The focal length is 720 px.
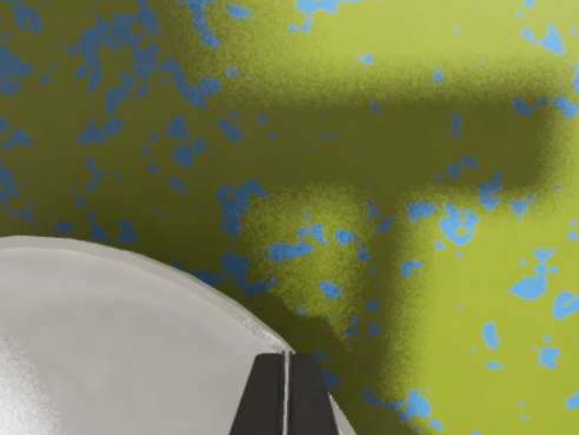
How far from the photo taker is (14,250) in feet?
0.569

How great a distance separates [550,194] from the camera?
6.46 inches

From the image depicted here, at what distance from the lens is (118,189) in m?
0.196

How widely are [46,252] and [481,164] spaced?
108 millimetres

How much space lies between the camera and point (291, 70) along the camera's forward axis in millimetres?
169

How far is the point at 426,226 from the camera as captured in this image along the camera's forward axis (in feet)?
0.577

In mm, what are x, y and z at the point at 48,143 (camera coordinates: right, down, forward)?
(-65, -20, 196)

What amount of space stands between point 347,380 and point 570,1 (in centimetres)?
11.3

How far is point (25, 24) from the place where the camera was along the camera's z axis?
0.183 m

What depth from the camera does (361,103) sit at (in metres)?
0.168

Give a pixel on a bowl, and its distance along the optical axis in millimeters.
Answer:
(87,378), 223 millimeters

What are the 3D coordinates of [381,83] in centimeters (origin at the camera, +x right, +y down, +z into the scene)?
(2.1, -3.1, 16.4)

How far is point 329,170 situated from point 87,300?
0.273 ft

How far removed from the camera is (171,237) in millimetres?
198
